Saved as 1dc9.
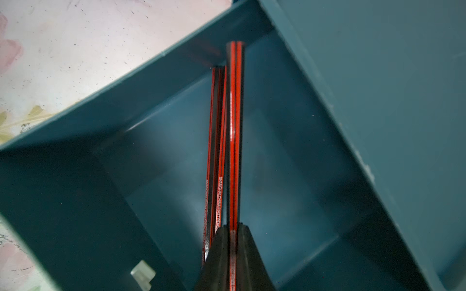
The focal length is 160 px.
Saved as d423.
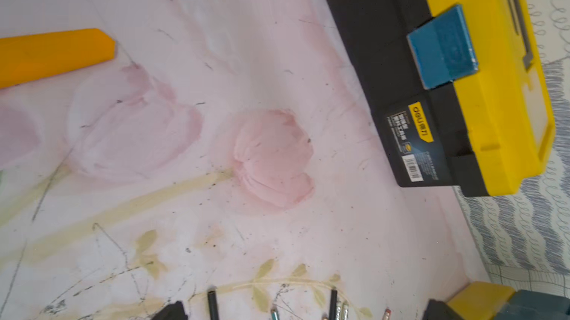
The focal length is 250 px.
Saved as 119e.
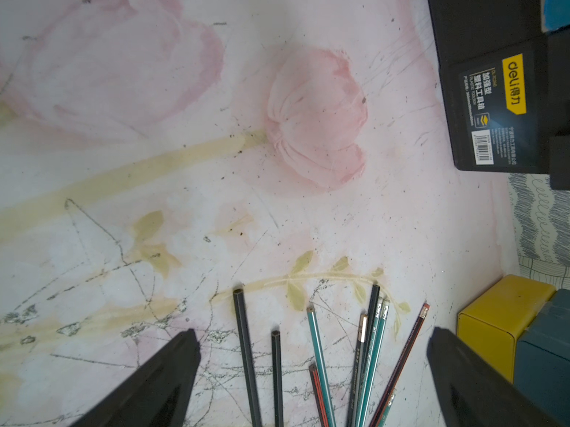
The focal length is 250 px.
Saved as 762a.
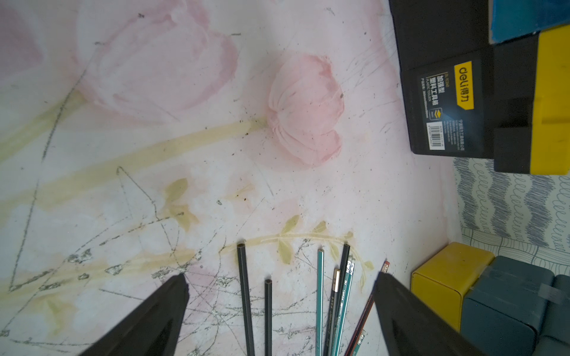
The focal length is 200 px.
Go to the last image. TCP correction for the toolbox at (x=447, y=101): right: 0.222m, up: 0.048m
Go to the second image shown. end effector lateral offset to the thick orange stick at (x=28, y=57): left: 0.187m
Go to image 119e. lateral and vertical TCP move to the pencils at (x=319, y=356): right: 0.005m, down: 0.130m
